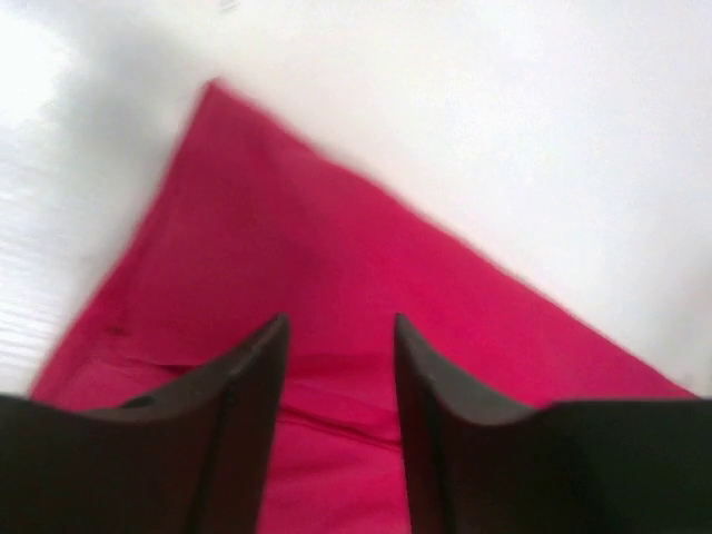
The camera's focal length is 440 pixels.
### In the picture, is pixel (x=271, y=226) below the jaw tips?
no

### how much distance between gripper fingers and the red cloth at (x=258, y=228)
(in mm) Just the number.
77

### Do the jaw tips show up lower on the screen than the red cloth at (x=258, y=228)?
yes

